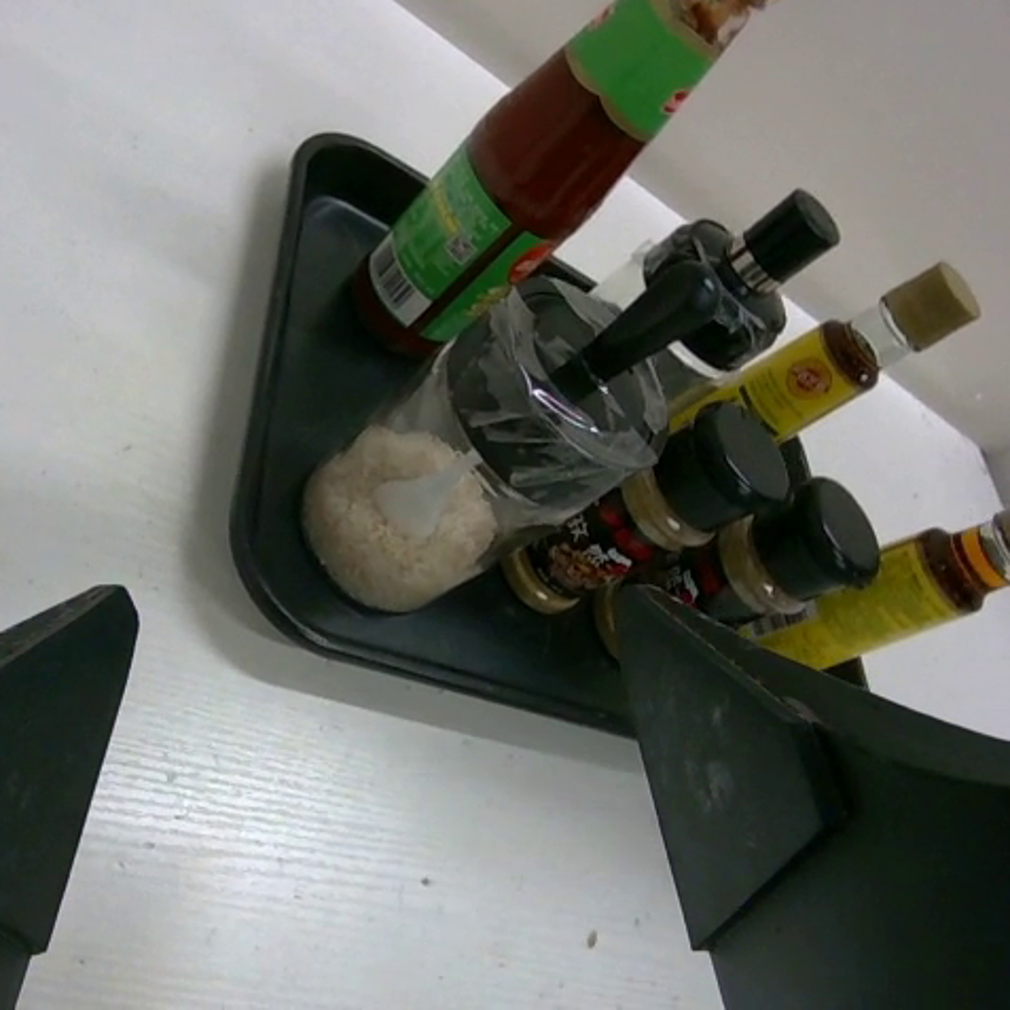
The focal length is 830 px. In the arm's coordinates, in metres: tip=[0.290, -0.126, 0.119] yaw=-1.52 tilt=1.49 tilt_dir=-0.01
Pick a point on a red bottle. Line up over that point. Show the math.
Red bottle: pixel (555, 142)
Spot straight below the gripper: (148, 755)
Error right in the picture ≈ 0.059 m
Error up in the picture ≈ 0.182 m
Picture right, in the arm's axes = (cos(yaw), sin(yaw)) = (cos(-1.52), sin(-1.52)) = (0.051, -0.999)
Picture up, in the arm's axes = (-sin(yaw), cos(yaw)) = (0.999, 0.051)
Move = error right × picture right + error up × picture up = 0.059 × (0.051, -0.999) + 0.182 × (0.999, 0.051) = (0.185, -0.050) m
Target = tip + move = (0.290, -0.126) + (0.185, -0.050) = (0.475, -0.176) m
Length of the move = √(0.185² + (-0.050)²) = 0.192 m
Lined up before the move (within 0.02 m)? 0.192 ≥ 0.02, so no
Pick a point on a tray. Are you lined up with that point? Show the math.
Tray: pixel (477, 640)
Spot straight below the gripper: (148, 755)
Error right in the picture ≈ 0.114 m
Error up in the picture ≈ 0.062 m
Picture right, in the arm's axes = (cos(yaw), sin(yaw)) = (cos(-1.52), sin(-1.52)) = (0.051, -0.999)
Picture up, in the arm's axes = (-sin(yaw), cos(yaw)) = (0.999, 0.051)
Move = error right × picture right + error up × picture up = 0.114 × (0.051, -0.999) + 0.062 × (0.999, 0.051) = (0.068, -0.111) m
Target = tip + move = (0.290, -0.126) + (0.068, -0.111) = (0.358, -0.237) m
Length of the move = √(0.068² + (-0.111)²) = 0.130 m
Lined up (within 0.02 m)? 0.130 ≥ 0.02, so no
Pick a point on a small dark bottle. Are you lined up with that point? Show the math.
Small dark bottle: pixel (720, 471)
Spot straight below the gripper: (148, 755)
Error right in the picture ≈ 0.127 m
Error up in the picture ≈ 0.084 m
Picture right, in the arm's axes = (cos(yaw), sin(yaw)) = (cos(-1.52), sin(-1.52)) = (0.051, -0.999)
Picture up, in the arm's axes = (-sin(yaw), cos(yaw)) = (0.999, 0.051)
Move = error right × picture right + error up × picture up = 0.127 × (0.051, -0.999) + 0.084 × (0.999, 0.051) = (0.090, -0.123) m
Target = tip + move = (0.290, -0.126) + (0.090, -0.123) = (0.380, -0.249) m
Length of the move = √(0.090² + (-0.123)²) = 0.152 m
Lined up (within 0.02 m)? 0.152 ≥ 0.02, so no
